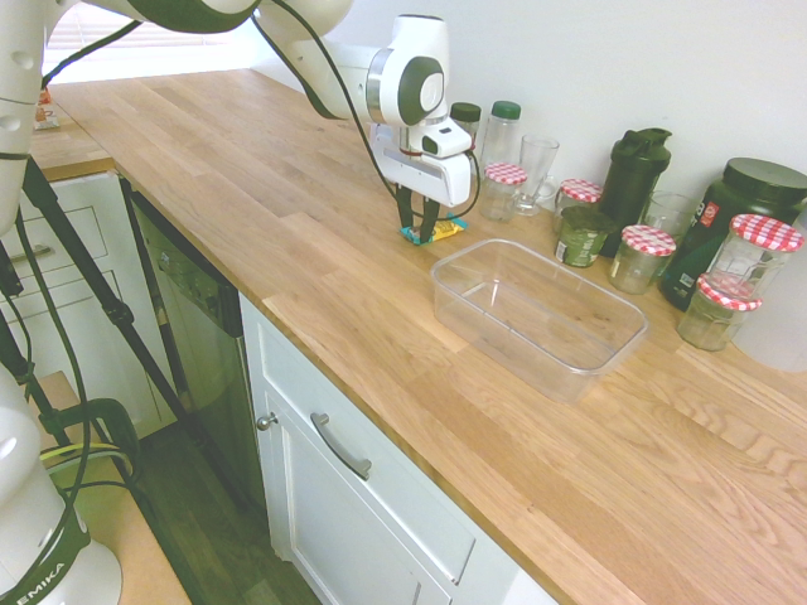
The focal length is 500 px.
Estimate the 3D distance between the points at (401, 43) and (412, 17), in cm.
5.1
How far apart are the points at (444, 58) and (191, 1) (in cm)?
47.8
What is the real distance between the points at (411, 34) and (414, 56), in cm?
4.6
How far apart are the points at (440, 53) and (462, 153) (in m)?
0.137
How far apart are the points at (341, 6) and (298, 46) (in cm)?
14.3
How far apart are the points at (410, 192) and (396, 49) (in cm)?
26.5
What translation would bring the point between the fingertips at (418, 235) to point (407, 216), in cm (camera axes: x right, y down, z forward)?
-1.8, -3.3, -0.6
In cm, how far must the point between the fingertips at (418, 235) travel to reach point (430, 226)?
5.0
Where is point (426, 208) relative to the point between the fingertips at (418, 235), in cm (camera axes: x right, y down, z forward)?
1.3, -3.5, -6.6
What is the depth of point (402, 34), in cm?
64.5
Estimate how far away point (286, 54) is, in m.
0.578
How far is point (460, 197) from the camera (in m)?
0.759
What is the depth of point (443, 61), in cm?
68.8
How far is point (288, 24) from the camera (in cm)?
45.6
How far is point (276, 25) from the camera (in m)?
0.473
